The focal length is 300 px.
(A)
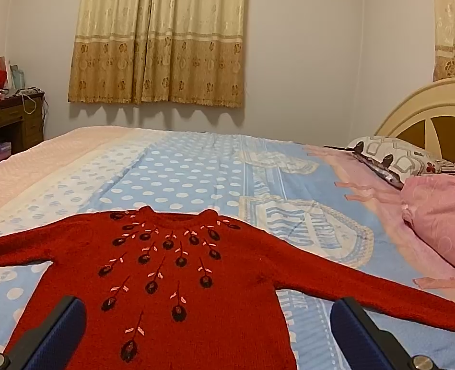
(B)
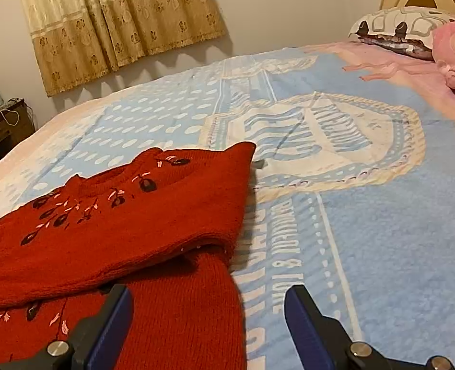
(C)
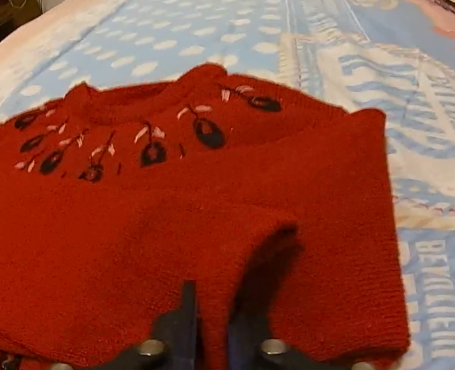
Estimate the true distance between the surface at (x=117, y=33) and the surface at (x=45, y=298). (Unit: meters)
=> approximately 0.46 m
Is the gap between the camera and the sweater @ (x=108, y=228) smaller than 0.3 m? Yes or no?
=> yes
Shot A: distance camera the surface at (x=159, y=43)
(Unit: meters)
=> approximately 2.14 m
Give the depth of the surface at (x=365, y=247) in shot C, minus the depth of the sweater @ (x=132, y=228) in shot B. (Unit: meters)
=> -0.14 m
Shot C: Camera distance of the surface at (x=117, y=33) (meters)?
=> approximately 0.44 m
